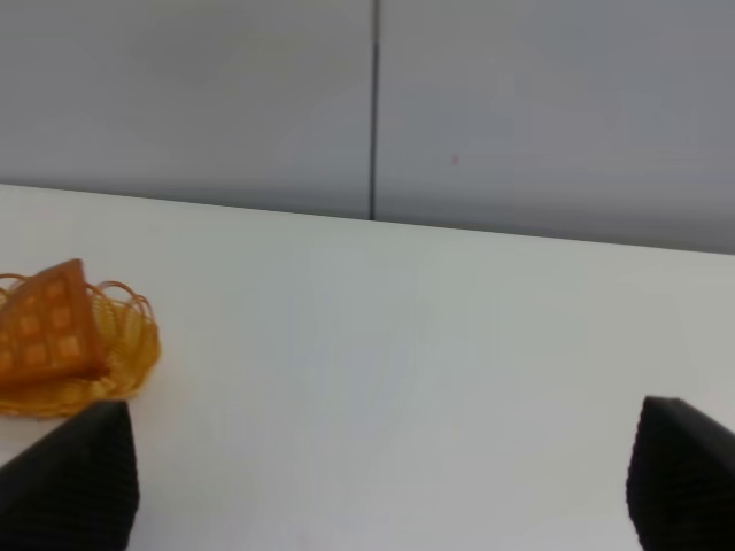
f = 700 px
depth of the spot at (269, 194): 0.664 m
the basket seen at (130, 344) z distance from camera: 0.532 m
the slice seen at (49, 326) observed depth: 0.499 m
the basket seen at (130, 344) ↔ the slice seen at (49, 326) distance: 0.058 m
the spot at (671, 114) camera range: 0.555 m
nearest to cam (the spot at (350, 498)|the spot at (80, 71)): the spot at (350, 498)
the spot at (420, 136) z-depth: 0.592 m
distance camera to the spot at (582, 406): 0.537 m
